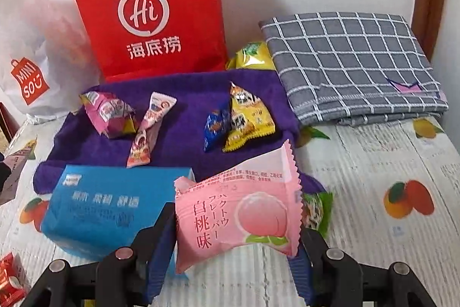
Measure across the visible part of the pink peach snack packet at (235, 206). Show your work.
True span ≈ 5.5 cm
Edge pixels: (176, 215), (301, 196)
Span in the image = √((301 - 176)² + (215 - 196)²) = 126 px
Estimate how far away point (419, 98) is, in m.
0.29
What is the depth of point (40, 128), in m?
0.38
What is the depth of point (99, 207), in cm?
17.9
